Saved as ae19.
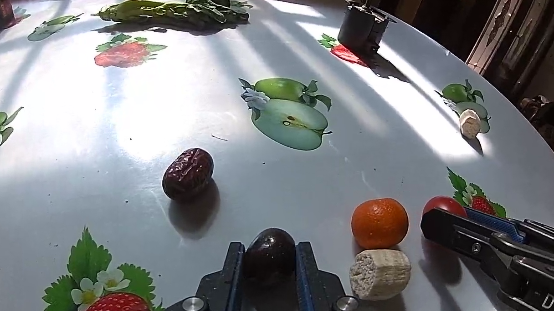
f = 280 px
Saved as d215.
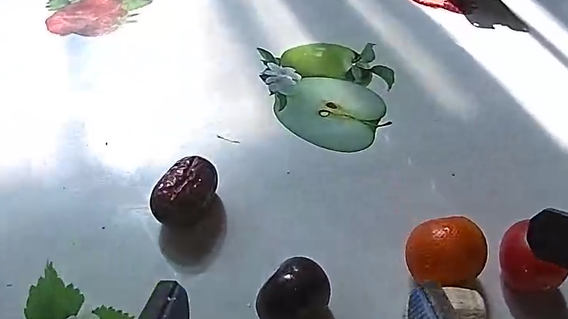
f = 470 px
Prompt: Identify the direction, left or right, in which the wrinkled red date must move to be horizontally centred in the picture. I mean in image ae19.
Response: right

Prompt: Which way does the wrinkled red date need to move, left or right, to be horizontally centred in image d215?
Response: right

